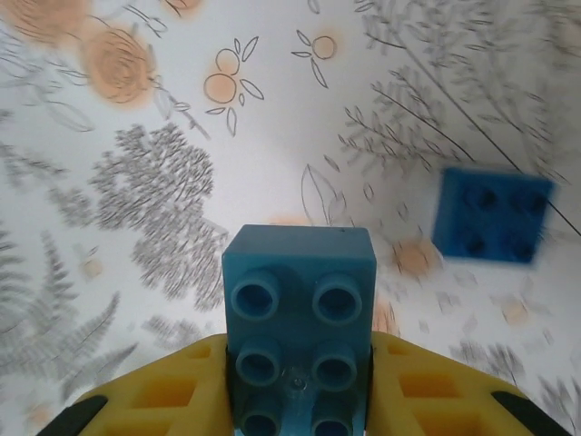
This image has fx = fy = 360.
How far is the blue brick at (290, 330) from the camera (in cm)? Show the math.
True size ≈ 3.0 cm
Opposite edges: (227, 330), (370, 330)
Apparent size = 370 − 227 = 143 px
Depth = focal length × true size ÷ apparent size = 360 × 3.0 ÷ 143 = 7.6 cm
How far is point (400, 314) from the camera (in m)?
0.154
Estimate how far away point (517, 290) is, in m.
0.146
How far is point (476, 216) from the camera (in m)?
0.120
